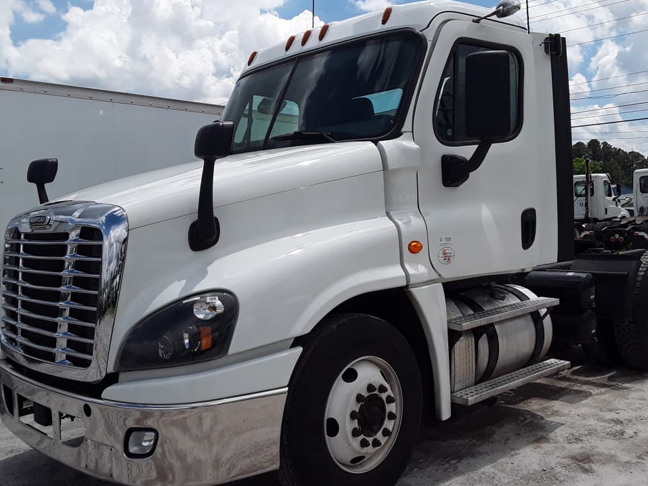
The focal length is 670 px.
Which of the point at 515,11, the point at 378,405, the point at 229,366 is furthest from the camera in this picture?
the point at 515,11

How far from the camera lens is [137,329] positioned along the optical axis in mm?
2975

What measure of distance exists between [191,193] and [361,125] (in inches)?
48.3

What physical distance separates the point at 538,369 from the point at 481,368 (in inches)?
22.7

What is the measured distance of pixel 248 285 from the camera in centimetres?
304

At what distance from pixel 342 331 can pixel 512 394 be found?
9.49ft

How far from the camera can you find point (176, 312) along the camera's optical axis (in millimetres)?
2956

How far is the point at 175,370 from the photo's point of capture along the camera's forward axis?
2977mm

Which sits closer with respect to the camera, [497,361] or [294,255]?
[294,255]

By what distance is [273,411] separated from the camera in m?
3.11

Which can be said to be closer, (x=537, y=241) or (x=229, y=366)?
(x=229, y=366)

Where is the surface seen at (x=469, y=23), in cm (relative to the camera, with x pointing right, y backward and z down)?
(95, -435, -143)

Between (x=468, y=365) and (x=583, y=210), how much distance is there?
22283 mm

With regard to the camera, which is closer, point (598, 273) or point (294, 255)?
point (294, 255)

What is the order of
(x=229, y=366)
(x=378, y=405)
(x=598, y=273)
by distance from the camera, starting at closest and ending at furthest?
(x=229, y=366) < (x=378, y=405) < (x=598, y=273)

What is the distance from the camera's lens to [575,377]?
6.19 metres

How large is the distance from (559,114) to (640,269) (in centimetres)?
194

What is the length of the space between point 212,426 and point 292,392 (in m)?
0.42

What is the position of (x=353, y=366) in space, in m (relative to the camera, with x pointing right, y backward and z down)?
(0.15, -3.48, 0.64)

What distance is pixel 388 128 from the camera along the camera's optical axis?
156 inches

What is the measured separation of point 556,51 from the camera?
16.8ft

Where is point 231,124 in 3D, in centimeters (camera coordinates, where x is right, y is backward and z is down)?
(-42, -305, -53)

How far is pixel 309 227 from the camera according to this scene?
3.55m
